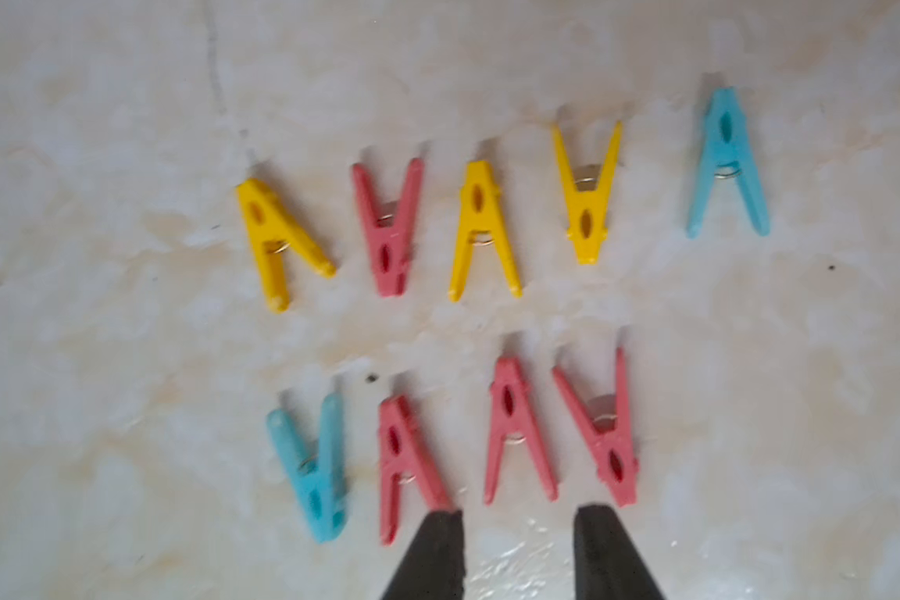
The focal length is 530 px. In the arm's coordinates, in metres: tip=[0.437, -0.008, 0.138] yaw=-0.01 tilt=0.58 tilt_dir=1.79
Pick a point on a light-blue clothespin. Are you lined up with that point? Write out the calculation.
Light-blue clothespin: at (723, 156)
Where the gripper would land: (556, 414)
Offset right in the picture: about 0.066 m
Offset up in the picture: about 0.098 m
Picture right, in the arm's axes = (cos(yaw), sin(yaw)) = (cos(-0.01), sin(-0.01)) = (1.000, -0.010)
Picture up, in the arm's axes = (-sin(yaw), cos(yaw)) = (0.010, 1.000)
Move = offset right * picture right + offset up * picture up = 0.066 * (1.000, -0.010) + 0.098 * (0.010, 1.000) = (0.067, 0.097) m
Target = tip + move = (0.437, -0.008) + (0.067, 0.097) = (0.504, 0.089) m
Length of the move = sqrt(0.067^2 + 0.097^2) = 0.118 m
Lined up (within 0.02 m)? 0.118 >= 0.02, so no
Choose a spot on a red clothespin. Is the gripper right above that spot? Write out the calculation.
Red clothespin: at (516, 423)
Where the gripper would land: (556, 414)
Offset right in the picture: about -0.015 m
Offset up in the picture: about -0.002 m
Picture right, in the arm's axes = (cos(yaw), sin(yaw)) = (cos(-0.01), sin(-0.01)) = (1.000, -0.010)
Picture up, in the arm's axes = (-sin(yaw), cos(yaw)) = (0.010, 1.000)
Move = offset right * picture right + offset up * picture up = -0.015 * (1.000, -0.010) + (-0.002) * (0.010, 1.000) = (-0.015, -0.002) m
Target = tip + move = (0.437, -0.008) + (-0.015, -0.002) = (0.422, -0.010) m
Length of the move = sqrt((-0.015)^2 + (-0.002)^2) = 0.015 m
Lined up (within 0.02 m)? 0.015 < 0.02, so yes
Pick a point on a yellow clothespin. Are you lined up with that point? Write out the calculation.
Yellow clothespin: at (276, 231)
Where the gripper would land: (556, 414)
Offset right in the picture: about -0.122 m
Offset up in the picture: about 0.072 m
Picture right, in the arm's axes = (cos(yaw), sin(yaw)) = (cos(-0.01), sin(-0.01)) = (1.000, -0.010)
Picture up, in the arm's axes = (-sin(yaw), cos(yaw)) = (0.010, 1.000)
Move = offset right * picture right + offset up * picture up = -0.122 * (1.000, -0.010) + 0.072 * (0.010, 1.000) = (-0.121, 0.073) m
Target = tip + move = (0.437, -0.008) + (-0.121, 0.073) = (0.316, 0.065) m
Length of the move = sqrt((-0.121)^2 + 0.073^2) = 0.141 m
Lined up (within 0.02 m)? 0.141 >= 0.02, so no
